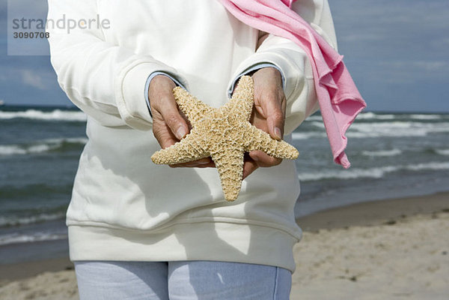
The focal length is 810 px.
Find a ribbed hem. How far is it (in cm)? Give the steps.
Pixel: (185, 244)
Edges: (70, 242), (292, 244)
Apparent size = sqrt((292 - 70)^2 + (244 - 242)^2) = 222 px
Actual size: about 40.5 cm
Distance from the camera = focal length * actual size / apparent size = 810 * 40.5 / 222 = 147.8 cm
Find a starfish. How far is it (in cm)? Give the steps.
Pixel: (223, 136)
Edges: (157, 151), (298, 152)
Apparent size = sqrt((298 - 157)^2 + (152 - 151)^2) = 141 px
Actual size: about 22.3 cm
Distance from the camera = focal length * actual size / apparent size = 810 * 22.3 / 141 = 128.1 cm
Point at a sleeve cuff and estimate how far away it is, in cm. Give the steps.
Pixel: (135, 92)
Edges: (127, 124), (149, 61)
Apparent size = sqrt((149 - 127)^2 + (124 - 61)^2) = 67 px
Actual size: about 10.7 cm
Distance from the camera = focal length * actual size / apparent size = 810 * 10.7 / 67 = 129.4 cm
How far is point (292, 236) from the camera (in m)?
1.558
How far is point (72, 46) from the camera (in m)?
1.411
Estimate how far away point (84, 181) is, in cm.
157.3
